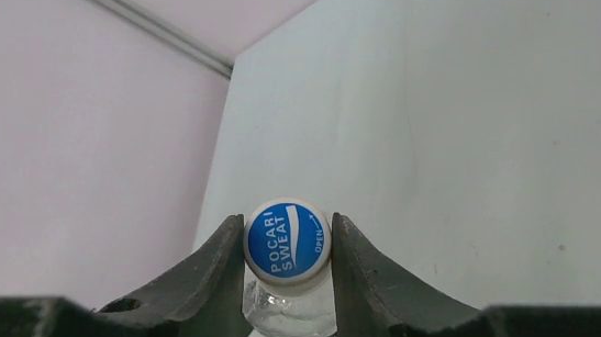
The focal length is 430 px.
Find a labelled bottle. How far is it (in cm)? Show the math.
Position in the image: (289, 292)
Opposite edges: (249, 270), (330, 270)
Size in pixels = 330 − 249 = 81 px
Real size ≈ 2.5 cm
Distance = focal length × real size ÷ size in pixels = 430 × 2.5 ÷ 81 = 13.3 cm
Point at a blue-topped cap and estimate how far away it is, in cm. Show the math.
Position in the image: (286, 234)
Opposite edges: (287, 199), (287, 284)
Size in pixels = 284 − 199 = 85 px
Real size ≈ 2.7 cm
Distance = focal length × real size ÷ size in pixels = 430 × 2.7 ÷ 85 = 13.7 cm
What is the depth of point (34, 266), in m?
0.634
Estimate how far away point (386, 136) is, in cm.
49.5
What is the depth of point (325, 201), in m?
0.533
